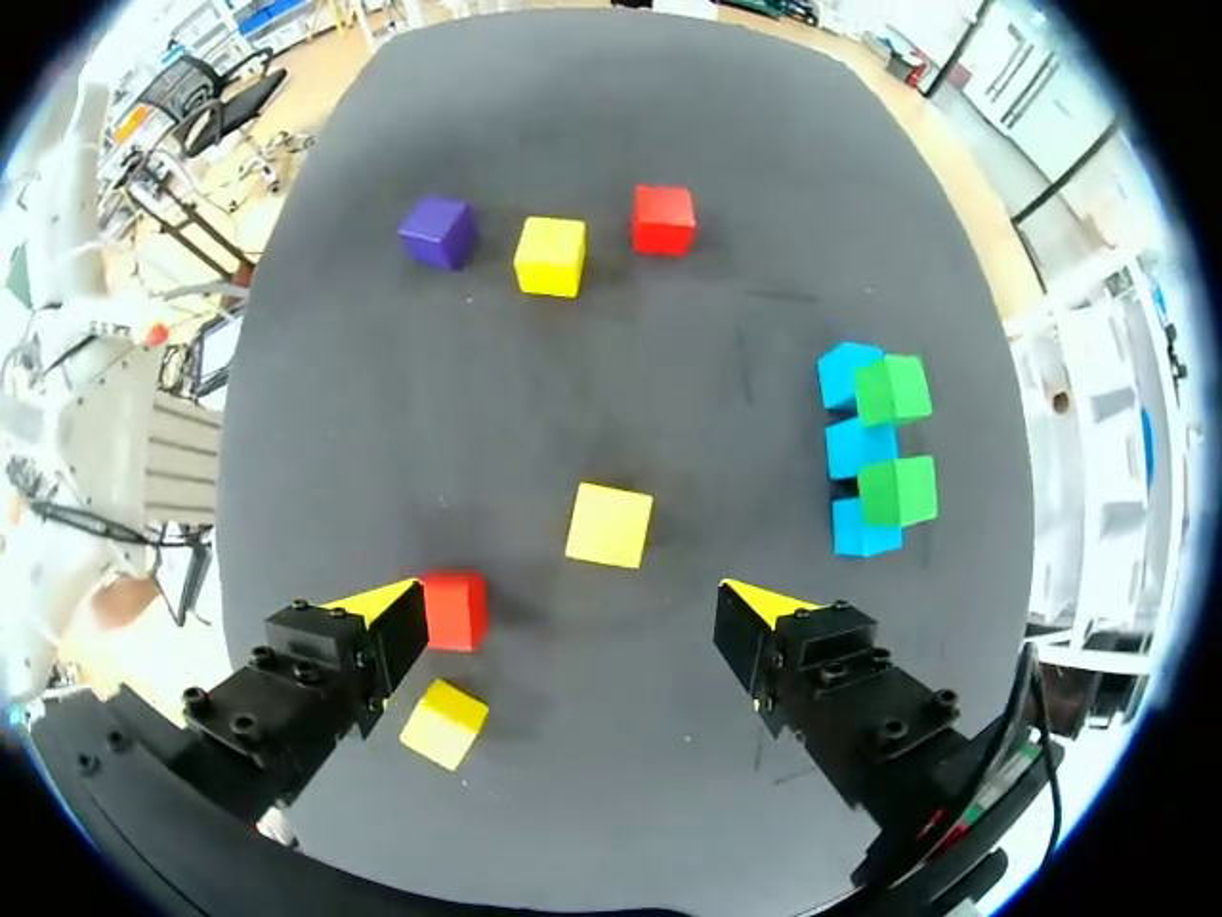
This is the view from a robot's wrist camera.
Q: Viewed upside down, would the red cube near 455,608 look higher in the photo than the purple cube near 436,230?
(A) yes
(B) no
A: (A)
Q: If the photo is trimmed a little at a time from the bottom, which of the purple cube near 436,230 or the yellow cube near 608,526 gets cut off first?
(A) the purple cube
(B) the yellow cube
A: (B)
